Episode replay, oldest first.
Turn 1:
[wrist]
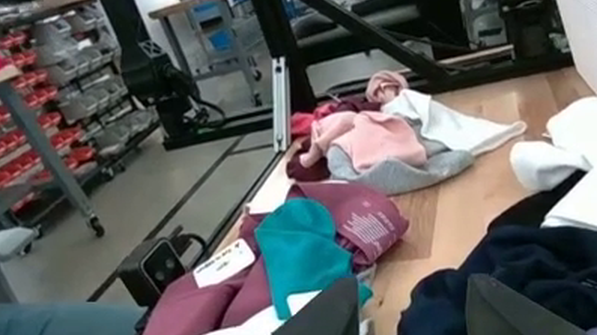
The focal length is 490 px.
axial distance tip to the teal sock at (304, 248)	0.242 metres
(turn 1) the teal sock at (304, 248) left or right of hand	Left
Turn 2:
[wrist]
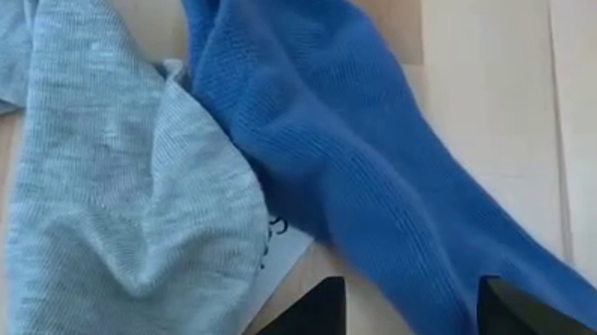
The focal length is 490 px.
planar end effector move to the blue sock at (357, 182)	Left 0.012 metres, up 0.021 metres
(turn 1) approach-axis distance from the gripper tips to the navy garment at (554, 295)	0.097 metres
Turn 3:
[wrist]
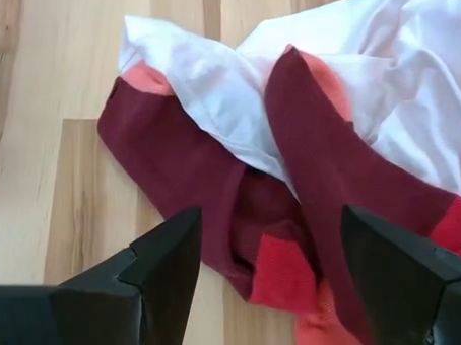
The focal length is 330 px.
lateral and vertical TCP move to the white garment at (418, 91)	Right 0.071 metres, up 0.034 metres
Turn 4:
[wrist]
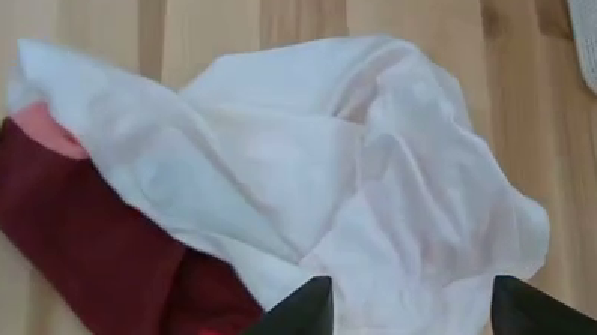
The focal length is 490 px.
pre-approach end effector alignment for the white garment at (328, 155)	Left 0.027 metres, up 0.003 metres
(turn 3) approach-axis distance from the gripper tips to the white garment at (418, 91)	0.056 metres
